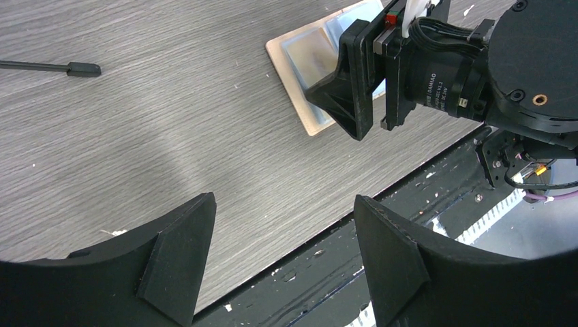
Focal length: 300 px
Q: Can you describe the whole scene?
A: A grey wood-grain tabletop fills much of the view, with black gripper jaws at the bottom edge and another black robot arm at the upper right. That arm's gripper is over a flat tan and pale blue object. A thin black rod with a thicker end lies at the upper left, and a dark rail and some cables are at the lower right.
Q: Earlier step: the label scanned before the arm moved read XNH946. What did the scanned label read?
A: The scanned label read XNH946.
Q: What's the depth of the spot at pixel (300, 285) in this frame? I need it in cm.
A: approx. 30.9 cm
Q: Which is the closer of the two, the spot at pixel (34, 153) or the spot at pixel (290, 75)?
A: the spot at pixel (34, 153)
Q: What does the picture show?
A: A black robot arm is over a flat tan and pale blue object on a grey wood-grain table, seen from above.
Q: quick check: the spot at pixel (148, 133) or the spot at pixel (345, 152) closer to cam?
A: the spot at pixel (148, 133)
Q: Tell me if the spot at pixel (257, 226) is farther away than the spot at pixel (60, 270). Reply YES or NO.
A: YES
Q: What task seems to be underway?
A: A robot arm seems to be reaching for or handling a flat, light-coloured object on the table.
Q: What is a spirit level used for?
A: A spirit level is used to check whether a surface is horizontal or vertical.
